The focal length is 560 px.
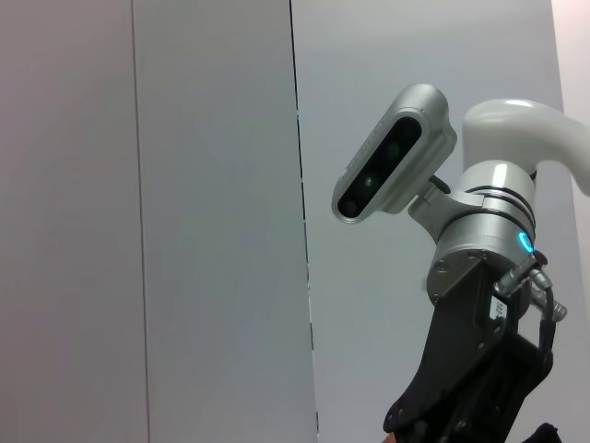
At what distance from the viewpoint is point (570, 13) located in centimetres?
141.7

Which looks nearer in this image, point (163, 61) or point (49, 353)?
point (49, 353)

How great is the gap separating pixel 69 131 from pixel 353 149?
0.502 m

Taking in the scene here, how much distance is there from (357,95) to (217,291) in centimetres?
40.8

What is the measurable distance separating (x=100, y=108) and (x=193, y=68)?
0.176 m

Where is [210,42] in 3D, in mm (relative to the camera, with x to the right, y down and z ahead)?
(-100, -232, 722)

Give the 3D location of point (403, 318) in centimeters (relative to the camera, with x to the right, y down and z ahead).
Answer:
(17.7, 14.7, 87.3)

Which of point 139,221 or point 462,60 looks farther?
point 462,60

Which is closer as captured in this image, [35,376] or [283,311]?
[35,376]

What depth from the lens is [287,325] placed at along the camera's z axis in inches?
33.44

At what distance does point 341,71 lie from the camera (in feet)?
2.978

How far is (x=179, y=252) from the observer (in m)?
0.625

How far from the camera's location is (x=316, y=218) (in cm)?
93.0

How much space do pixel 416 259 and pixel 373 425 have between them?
0.267 meters

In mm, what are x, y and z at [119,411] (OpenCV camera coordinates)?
(-157, 174, 526)

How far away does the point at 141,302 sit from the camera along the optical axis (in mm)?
564

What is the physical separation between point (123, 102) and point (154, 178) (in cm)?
8.3

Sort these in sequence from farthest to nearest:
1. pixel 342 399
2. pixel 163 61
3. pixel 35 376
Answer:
pixel 342 399 → pixel 163 61 → pixel 35 376

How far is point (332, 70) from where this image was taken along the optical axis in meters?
0.914

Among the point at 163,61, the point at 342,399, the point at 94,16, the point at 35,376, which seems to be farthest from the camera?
the point at 342,399

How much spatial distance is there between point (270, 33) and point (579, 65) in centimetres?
91.8

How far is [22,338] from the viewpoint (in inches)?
17.46

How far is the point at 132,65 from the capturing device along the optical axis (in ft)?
1.913
